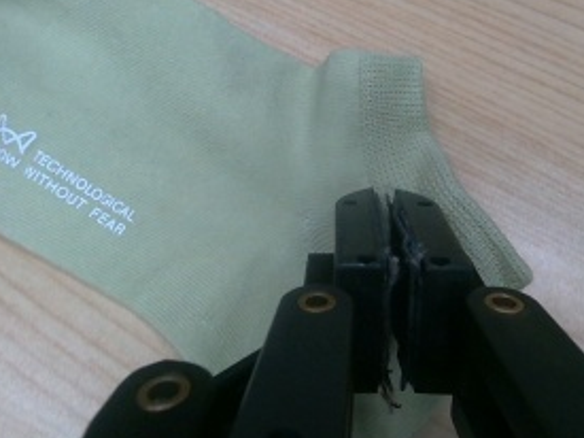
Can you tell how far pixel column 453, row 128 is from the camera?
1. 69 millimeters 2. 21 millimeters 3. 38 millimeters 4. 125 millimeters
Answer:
4.
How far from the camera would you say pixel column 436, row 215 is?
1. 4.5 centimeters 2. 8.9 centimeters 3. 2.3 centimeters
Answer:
2.
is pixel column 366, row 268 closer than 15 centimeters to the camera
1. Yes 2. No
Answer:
1.
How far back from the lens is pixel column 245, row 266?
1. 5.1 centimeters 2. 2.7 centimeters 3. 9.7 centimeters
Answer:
3.
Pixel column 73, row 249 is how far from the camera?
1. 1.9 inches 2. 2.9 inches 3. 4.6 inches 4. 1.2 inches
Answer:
3.
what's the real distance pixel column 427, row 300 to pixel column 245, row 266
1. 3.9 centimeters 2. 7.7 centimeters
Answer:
1.
